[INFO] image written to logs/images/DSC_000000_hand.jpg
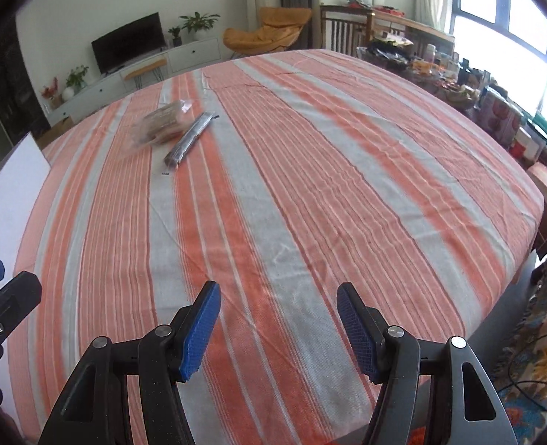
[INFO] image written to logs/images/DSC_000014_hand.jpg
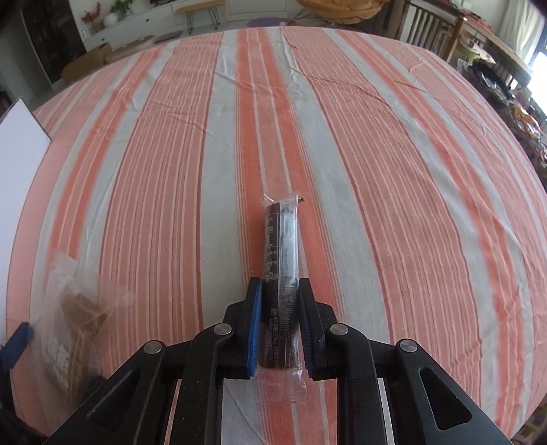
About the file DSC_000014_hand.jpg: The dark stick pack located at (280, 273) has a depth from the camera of 11.4 cm.
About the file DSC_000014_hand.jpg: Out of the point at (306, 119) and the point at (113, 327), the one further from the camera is the point at (306, 119).
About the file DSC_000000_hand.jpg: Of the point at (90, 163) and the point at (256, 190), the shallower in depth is the point at (256, 190).
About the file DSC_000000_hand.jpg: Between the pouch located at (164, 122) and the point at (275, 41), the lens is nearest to the pouch located at (164, 122).
